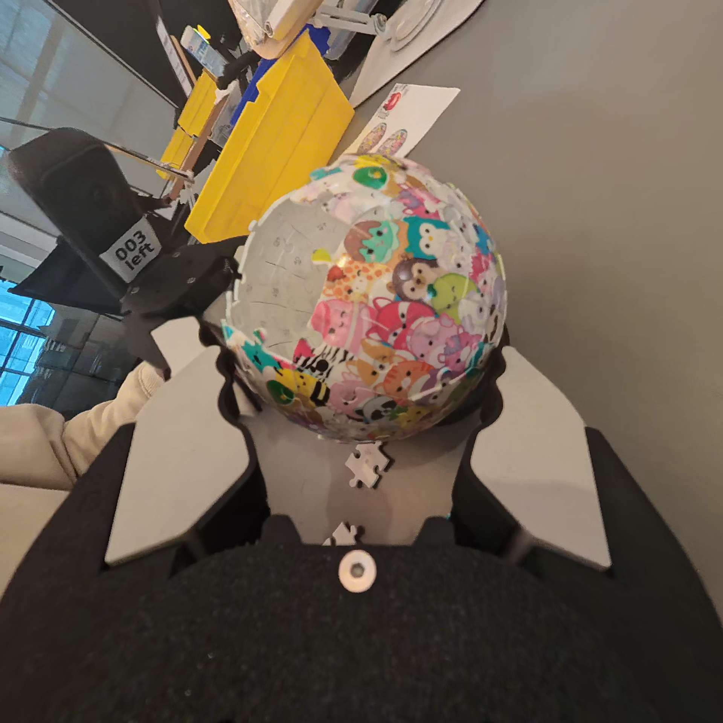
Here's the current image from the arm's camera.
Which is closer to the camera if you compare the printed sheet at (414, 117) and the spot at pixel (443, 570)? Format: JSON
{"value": "spot at pixel (443, 570)"}
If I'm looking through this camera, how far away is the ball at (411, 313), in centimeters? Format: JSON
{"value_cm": 9.2}
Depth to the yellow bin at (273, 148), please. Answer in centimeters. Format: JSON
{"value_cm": 39.6}
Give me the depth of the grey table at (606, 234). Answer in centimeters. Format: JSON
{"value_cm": 15.3}
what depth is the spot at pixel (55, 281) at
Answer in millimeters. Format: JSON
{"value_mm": 1021}
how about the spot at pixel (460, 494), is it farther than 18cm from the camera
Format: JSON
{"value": false}
